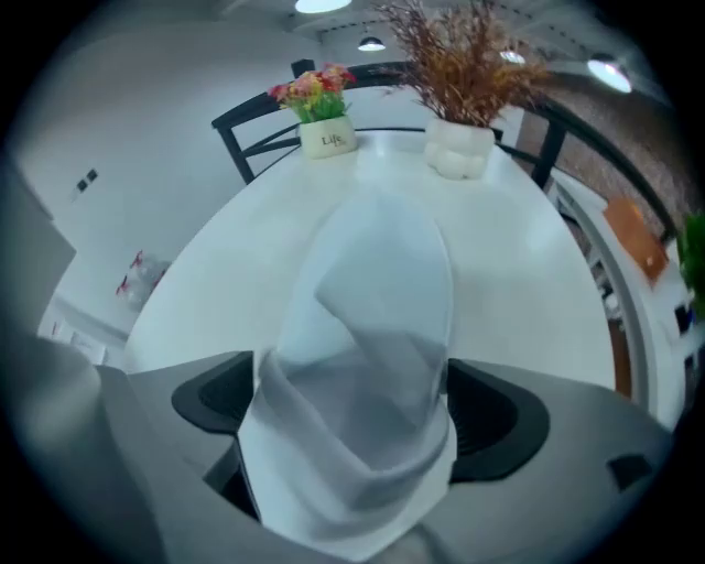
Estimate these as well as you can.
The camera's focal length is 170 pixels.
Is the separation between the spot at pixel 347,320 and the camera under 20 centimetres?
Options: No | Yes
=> Yes
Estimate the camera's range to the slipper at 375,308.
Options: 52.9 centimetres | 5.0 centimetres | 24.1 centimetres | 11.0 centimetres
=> 11.0 centimetres
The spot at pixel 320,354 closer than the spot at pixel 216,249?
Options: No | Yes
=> Yes
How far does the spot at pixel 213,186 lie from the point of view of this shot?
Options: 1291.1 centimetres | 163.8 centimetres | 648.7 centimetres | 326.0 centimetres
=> 163.8 centimetres
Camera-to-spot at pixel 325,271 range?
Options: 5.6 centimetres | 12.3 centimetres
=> 12.3 centimetres
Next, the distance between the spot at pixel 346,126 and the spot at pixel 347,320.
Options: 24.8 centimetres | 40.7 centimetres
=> 40.7 centimetres
